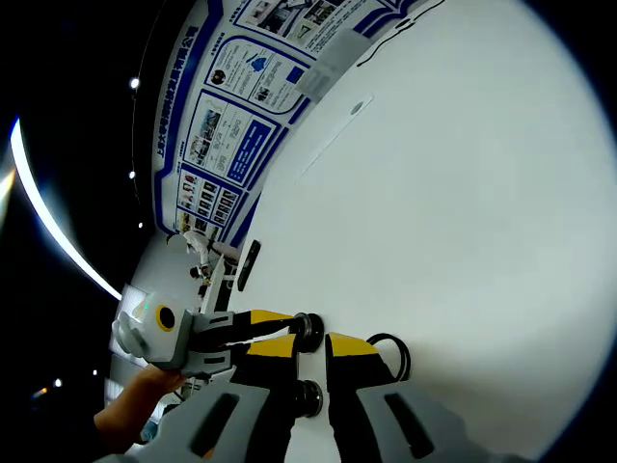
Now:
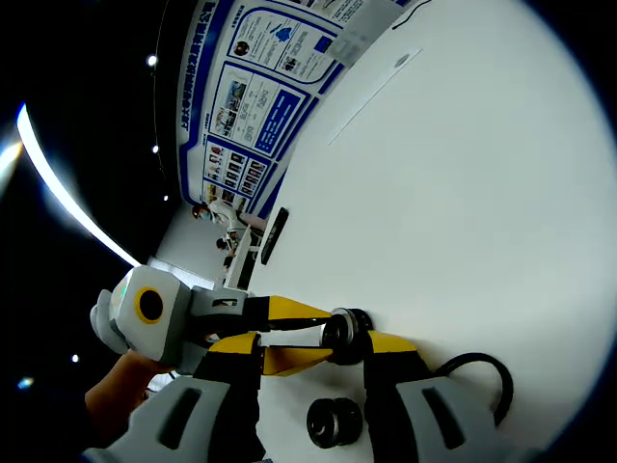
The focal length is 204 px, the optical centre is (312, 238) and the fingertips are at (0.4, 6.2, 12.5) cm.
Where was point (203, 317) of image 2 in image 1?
[203, 333]
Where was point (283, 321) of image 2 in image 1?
[260, 324]
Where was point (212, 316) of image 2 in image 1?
[210, 331]
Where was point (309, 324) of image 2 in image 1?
[279, 327]
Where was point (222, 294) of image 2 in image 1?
[214, 315]
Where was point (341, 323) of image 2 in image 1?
[301, 324]
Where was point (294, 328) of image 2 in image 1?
[269, 333]
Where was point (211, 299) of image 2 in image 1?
[208, 319]
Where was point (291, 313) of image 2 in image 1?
[268, 320]
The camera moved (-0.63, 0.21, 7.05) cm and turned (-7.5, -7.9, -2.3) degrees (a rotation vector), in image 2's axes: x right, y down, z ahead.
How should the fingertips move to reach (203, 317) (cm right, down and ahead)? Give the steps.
In image 1: (203, 333)
Lens distortion: too large to triangulate
Estimated depth ≈ 14.5 cm
Right of the camera ≈ -9.1 cm
Down from the camera ≈ 6.7 cm
Offset = (right, down, depth) - fingertips = (-9.1, 6.7, 14.5) - (0.4, 6.2, 12.5) = (-9.5, 0.5, 2.0) cm
Between the fingers? no
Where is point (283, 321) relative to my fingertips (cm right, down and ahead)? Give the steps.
In image 1: (260, 324)
Lens distortion: too large to triangulate
Estimated depth ≈ 14.1 cm
Right of the camera ≈ -2.1 cm
Down from the camera ≈ 6.1 cm
Offset = (right, down, depth) - fingertips = (-2.1, 6.1, 14.1) - (0.4, 6.2, 12.5) = (-2.5, -0.1, 1.6) cm
Between the fingers? no
